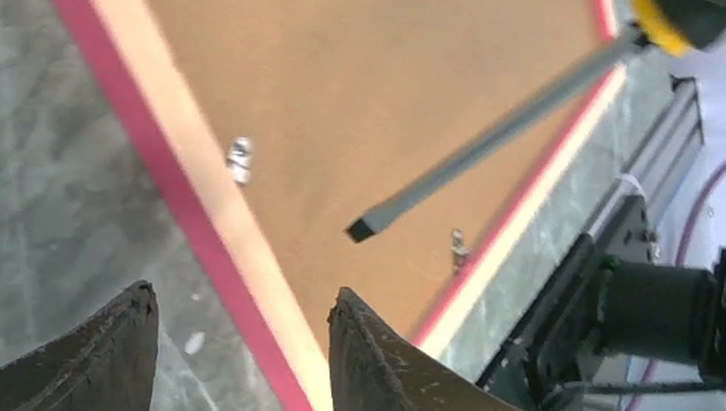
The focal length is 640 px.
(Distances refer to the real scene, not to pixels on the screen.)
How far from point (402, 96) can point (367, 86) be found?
24 mm

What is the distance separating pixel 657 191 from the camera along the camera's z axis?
0.56 m

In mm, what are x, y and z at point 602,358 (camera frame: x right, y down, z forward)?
(159, 104, 454)

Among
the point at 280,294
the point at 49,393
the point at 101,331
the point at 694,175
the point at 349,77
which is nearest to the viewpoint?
the point at 49,393

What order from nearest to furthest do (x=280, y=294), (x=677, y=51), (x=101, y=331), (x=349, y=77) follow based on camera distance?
1. (x=101, y=331)
2. (x=677, y=51)
3. (x=280, y=294)
4. (x=349, y=77)

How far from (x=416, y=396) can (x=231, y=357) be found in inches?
5.77

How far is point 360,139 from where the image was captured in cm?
25.3

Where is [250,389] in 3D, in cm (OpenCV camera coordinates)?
(-4.1, 6.7, 22.6)

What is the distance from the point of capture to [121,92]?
0.17 meters

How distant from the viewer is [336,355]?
0.429 ft

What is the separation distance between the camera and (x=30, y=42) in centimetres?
16.1

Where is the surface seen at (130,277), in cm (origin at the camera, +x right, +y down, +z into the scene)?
(-7.1, 2.2, 18.7)

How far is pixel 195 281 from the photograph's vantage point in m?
0.21

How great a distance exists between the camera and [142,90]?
169 mm

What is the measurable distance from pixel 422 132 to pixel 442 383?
202 mm

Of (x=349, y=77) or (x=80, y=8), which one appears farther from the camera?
(x=349, y=77)

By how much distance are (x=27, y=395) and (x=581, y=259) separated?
0.42 meters

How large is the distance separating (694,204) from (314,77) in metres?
0.53

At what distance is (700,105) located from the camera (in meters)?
0.66

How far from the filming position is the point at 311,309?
0.23 metres

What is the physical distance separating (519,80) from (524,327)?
0.14m

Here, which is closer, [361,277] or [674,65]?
[361,277]

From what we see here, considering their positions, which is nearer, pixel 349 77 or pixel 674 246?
pixel 349 77
